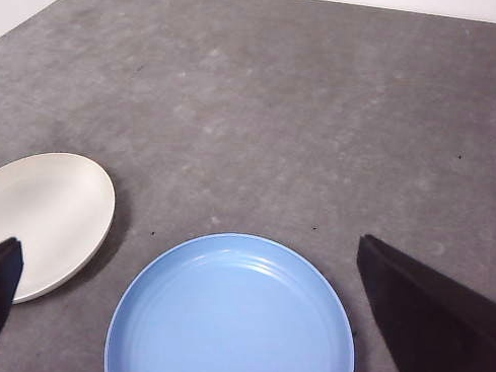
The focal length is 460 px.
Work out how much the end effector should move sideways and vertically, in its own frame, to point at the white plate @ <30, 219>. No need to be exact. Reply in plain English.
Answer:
In the gripper's own frame, pointing the fingers straight at the white plate @ <30, 219> calls for a shift of 7 inches left and 8 inches down.
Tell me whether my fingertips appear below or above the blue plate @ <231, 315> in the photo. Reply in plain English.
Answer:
The fingertips appear above the blue plate @ <231, 315> in the photo.
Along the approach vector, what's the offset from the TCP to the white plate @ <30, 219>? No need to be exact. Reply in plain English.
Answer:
Estimated 14 inches.
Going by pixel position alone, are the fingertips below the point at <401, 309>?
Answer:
No.
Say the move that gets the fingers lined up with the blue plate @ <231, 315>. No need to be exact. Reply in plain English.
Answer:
The move is 1 inch right and 8 inches down.
